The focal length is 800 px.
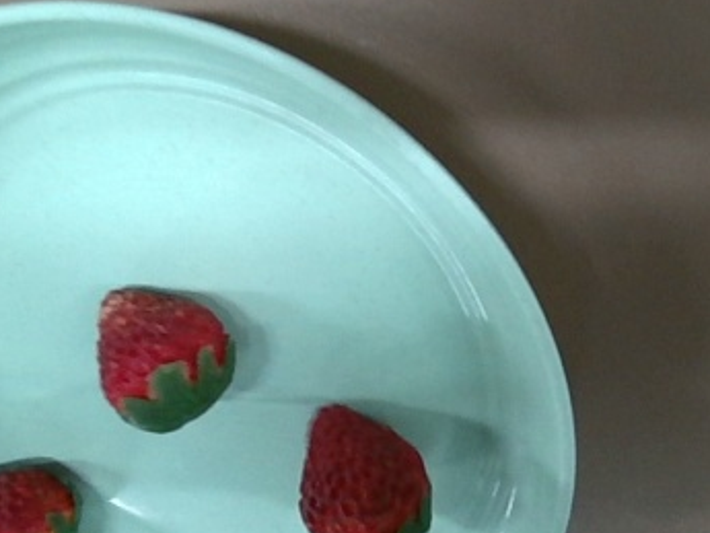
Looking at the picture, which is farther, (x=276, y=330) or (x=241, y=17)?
(x=276, y=330)

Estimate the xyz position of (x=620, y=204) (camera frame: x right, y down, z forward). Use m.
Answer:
(0.056, -0.013, 0.167)

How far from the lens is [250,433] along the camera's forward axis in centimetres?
21.4

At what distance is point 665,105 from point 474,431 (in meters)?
0.086

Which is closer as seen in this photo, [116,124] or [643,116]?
[643,116]

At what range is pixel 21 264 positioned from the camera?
0.209 meters

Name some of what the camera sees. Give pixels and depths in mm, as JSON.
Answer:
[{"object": "pale mint-green plate", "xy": [56, 138], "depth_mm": 189}]

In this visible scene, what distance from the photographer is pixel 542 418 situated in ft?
0.546

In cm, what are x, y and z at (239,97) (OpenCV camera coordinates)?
(-2.4, -3.5, 17.1)

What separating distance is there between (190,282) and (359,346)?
0.145ft

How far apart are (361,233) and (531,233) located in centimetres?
3.8

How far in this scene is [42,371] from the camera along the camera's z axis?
223 mm

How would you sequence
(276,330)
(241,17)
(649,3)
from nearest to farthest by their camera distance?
(649,3) < (241,17) < (276,330)

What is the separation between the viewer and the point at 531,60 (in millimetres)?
159

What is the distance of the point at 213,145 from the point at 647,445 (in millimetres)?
125

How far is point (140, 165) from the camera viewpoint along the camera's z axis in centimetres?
18.7

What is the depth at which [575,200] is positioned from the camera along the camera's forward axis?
0.169 metres

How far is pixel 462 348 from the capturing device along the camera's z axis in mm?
184
